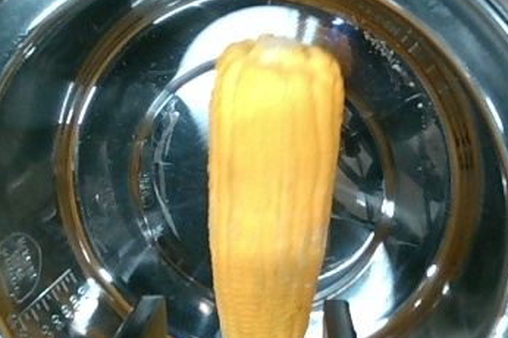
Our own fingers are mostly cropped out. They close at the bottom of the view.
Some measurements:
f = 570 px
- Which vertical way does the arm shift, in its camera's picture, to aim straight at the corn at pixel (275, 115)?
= up
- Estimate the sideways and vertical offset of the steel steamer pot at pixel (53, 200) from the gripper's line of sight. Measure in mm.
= left 93, then up 15
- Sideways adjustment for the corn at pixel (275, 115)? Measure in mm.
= right 8
